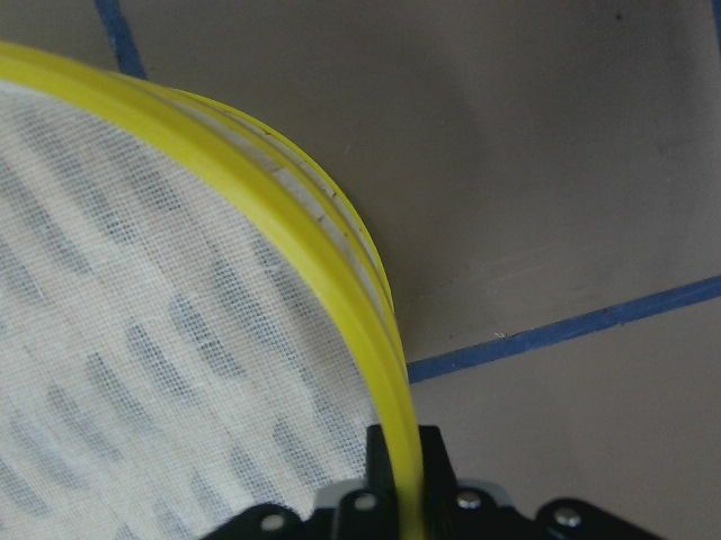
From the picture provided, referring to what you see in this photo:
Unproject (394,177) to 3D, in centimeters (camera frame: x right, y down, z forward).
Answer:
(1.4, -4.1, 22.9)

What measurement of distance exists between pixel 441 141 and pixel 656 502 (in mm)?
212

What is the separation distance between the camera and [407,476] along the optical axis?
0.411ft

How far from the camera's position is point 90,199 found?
14.6cm

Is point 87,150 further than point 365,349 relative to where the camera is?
Yes

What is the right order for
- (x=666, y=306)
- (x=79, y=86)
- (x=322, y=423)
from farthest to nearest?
(x=666, y=306) → (x=322, y=423) → (x=79, y=86)

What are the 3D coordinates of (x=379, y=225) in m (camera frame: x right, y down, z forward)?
(0.007, -0.020, 0.233)

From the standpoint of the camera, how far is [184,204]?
0.145 m

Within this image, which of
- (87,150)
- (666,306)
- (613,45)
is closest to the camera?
(87,150)

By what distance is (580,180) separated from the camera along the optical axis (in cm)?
22.9

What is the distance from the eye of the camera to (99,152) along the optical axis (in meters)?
0.141

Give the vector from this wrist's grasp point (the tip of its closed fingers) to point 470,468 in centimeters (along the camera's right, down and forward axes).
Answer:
(4.2, 4.1, 10.0)

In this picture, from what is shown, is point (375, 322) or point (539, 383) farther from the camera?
point (539, 383)

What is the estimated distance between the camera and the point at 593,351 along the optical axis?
0.808 ft

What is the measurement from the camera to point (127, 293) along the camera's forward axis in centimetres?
15.4

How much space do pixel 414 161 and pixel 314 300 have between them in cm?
10.2

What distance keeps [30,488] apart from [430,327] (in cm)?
16.4

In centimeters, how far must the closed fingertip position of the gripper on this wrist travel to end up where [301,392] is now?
3.7

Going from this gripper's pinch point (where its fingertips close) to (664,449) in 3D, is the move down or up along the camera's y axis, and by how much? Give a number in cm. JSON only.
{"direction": "down", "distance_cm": 3.1}

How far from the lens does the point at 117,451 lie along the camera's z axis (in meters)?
0.168

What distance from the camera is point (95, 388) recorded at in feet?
0.531

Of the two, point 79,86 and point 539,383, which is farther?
point 539,383

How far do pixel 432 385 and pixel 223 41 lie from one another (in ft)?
0.586

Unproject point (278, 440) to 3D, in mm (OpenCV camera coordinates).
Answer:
(-26, 54, 165)

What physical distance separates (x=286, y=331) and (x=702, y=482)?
238 mm

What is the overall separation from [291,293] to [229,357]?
1.14 inches

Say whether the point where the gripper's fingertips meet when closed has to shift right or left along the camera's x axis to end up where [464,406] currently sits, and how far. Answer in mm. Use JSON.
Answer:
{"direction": "right", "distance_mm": 37}
